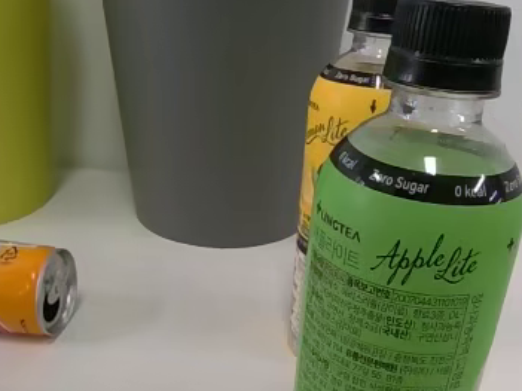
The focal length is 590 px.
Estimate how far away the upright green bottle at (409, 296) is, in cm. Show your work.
Actual span ≈ 5.8 cm
Edges: (306, 279), (499, 312)
Span in pixels = √((499 - 306)² + (312 - 279)²) = 196 px
Distance from the camera = focal length · actual span / span in pixels = 590 · 5.8 / 196 = 17.5 cm
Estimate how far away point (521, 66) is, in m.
0.572
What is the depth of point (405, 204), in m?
0.148
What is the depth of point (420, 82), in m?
0.150
